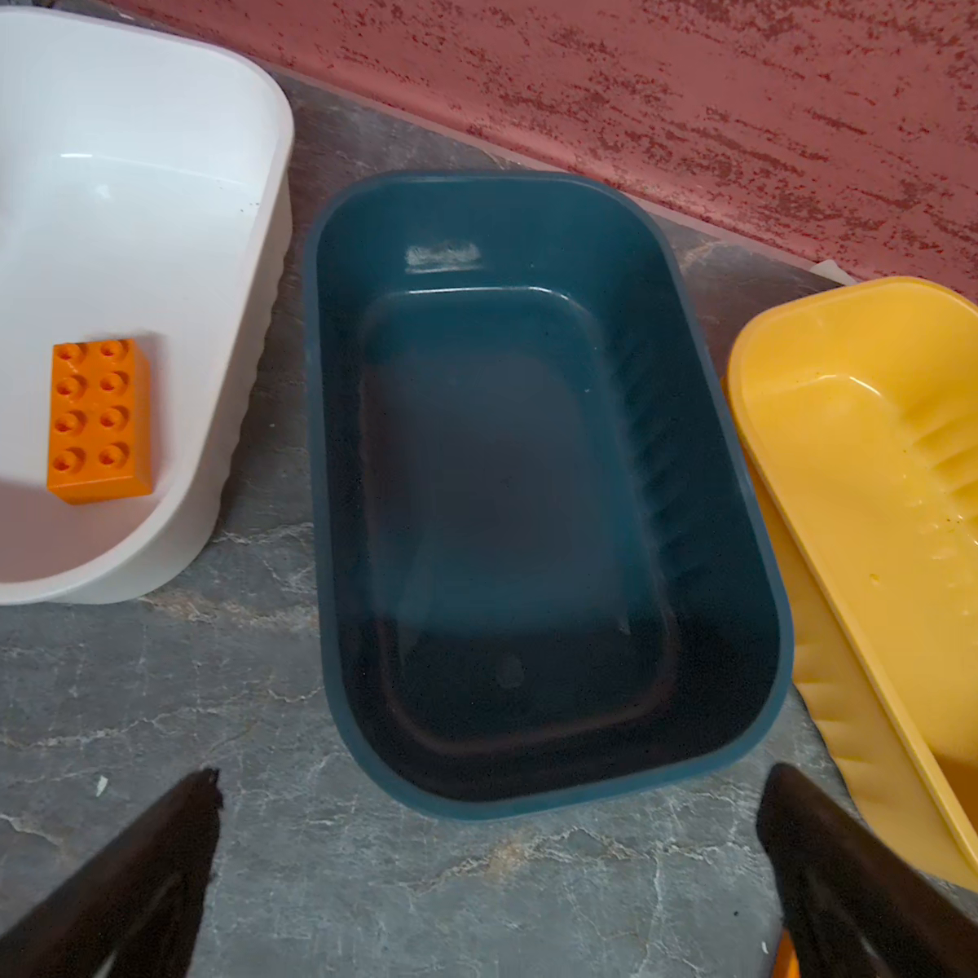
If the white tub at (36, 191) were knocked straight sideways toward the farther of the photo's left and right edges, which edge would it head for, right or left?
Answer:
right
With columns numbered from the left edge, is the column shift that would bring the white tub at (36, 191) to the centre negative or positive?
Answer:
positive
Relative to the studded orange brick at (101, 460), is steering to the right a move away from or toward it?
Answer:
away from
